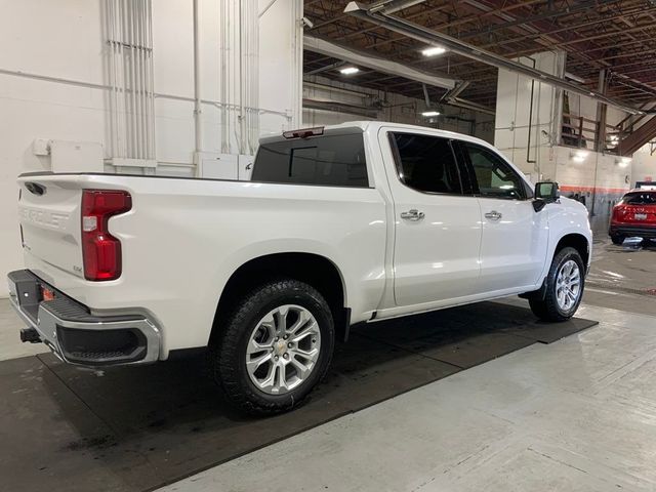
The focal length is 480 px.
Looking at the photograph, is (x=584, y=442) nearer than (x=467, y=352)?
Yes

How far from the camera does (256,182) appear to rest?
255cm

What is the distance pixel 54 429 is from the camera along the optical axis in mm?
2590

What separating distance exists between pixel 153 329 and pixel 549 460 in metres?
2.01

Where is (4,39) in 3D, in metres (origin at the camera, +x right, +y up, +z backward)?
(-3.64, 2.32, -5.45)

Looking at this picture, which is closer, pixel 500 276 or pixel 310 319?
pixel 310 319

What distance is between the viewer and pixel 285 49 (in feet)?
25.8

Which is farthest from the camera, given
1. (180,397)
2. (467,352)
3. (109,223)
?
(467,352)

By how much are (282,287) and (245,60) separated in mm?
5552

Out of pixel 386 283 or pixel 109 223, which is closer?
pixel 109 223

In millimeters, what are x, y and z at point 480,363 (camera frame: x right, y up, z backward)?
(1166, -899, -3711)

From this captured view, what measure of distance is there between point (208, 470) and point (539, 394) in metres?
2.15

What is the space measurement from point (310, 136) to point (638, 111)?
1756 cm

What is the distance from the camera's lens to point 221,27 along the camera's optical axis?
7.05 metres

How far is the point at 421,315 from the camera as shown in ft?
16.7

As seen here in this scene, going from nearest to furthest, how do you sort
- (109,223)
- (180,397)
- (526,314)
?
(109,223), (180,397), (526,314)

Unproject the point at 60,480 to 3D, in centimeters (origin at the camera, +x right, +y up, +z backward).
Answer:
(-118, -104, -214)

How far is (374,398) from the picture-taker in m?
3.04

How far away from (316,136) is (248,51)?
14.4 ft

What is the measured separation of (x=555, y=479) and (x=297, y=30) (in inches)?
295

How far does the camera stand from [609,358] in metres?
3.90

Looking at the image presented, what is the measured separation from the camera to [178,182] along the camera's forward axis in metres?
2.25

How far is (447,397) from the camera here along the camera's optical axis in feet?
10.2
